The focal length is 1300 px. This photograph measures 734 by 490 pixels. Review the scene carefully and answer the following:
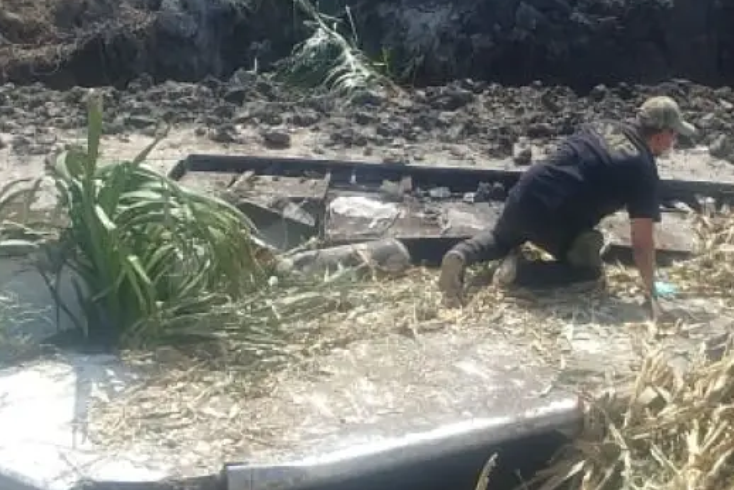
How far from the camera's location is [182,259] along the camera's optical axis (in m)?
5.03

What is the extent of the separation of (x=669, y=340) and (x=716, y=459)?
107 centimetres

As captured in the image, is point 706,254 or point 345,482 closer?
point 345,482

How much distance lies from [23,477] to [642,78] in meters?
7.30

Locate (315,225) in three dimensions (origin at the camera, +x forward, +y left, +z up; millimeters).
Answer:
(7236, 279, 106)

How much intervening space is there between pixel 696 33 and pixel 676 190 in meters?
3.05

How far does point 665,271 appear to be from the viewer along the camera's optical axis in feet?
21.7

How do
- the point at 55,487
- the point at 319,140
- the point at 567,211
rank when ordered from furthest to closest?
the point at 319,140 → the point at 567,211 → the point at 55,487

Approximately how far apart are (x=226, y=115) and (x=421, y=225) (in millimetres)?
2428

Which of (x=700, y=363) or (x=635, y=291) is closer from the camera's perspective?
(x=700, y=363)

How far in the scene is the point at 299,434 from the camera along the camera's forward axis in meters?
4.33

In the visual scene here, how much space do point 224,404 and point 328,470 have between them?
0.53 metres

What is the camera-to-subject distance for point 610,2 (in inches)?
412

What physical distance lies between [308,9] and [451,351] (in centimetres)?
622

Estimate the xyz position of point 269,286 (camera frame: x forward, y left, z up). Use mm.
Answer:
(5329, 387, -169)

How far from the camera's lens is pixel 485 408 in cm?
458

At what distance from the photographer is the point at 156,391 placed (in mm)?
4526

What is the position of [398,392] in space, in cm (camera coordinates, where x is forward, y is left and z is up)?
(465, -12, -53)

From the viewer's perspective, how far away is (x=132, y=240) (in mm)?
4973

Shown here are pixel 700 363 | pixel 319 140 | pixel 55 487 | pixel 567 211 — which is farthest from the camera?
pixel 319 140

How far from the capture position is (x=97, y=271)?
492 centimetres

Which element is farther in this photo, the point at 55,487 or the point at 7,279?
the point at 7,279

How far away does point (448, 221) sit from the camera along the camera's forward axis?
23.6 feet
